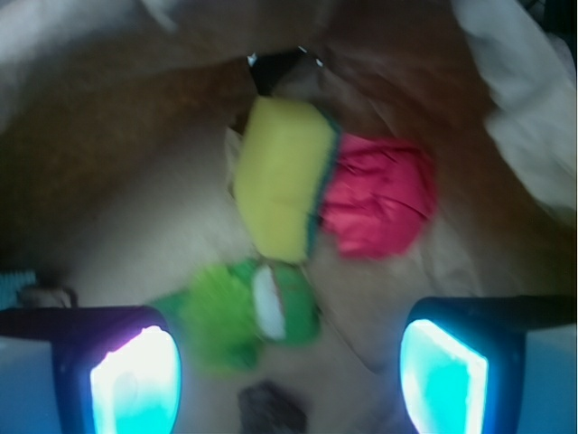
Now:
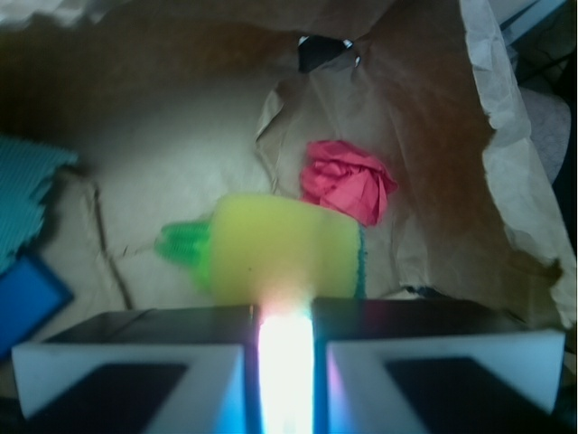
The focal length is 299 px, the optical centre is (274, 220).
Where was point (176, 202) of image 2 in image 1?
[163, 283]
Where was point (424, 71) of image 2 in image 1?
[401, 51]
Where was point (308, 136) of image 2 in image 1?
hidden
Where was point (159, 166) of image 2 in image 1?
[134, 249]
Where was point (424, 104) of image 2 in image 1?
[415, 89]
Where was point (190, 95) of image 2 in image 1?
[146, 160]
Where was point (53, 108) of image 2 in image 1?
[2, 223]
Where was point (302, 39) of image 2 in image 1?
[251, 60]
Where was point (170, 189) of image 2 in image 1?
[152, 271]
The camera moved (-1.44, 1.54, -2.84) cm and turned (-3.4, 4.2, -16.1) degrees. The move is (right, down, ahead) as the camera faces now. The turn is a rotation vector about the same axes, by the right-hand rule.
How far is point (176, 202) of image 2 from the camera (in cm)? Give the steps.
In image 1: (163, 283)
Lens distortion: small
With the camera's turn undone = (163, 283) rotated by (3.4, -4.2, 16.1) degrees = (127, 230)
Shift in x = 127 - 176 = -49 px
Pixels from centre = 127 - 274 = -147 px
Depth = (focal length × move right - pixels from centre × move ahead) / shift = (299 × (-1.44) - (-147) × (-2.84)) / (-49) = (-430.56 - 417.48) / (-49) = -848.04 / (-49) = 17.3 cm
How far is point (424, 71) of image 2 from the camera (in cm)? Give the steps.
In image 1: (401, 51)
Lens distortion: too large to triangulate
Estimated depth ≈ 12.0 cm
